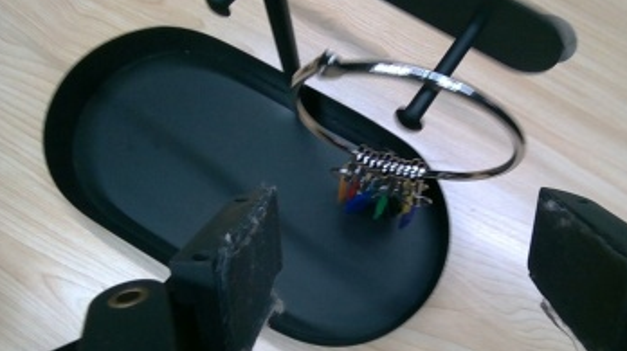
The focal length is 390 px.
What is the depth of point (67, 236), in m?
0.278
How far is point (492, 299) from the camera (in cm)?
28.7
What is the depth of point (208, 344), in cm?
7.0
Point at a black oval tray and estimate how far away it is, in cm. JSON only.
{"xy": [173, 130], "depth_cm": 29.8}
